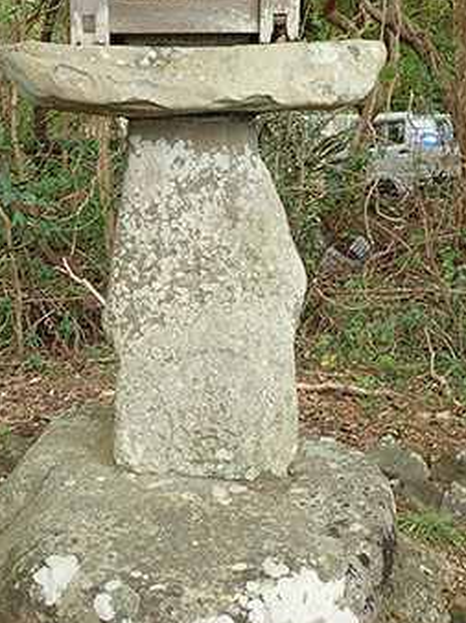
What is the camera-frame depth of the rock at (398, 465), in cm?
352.9
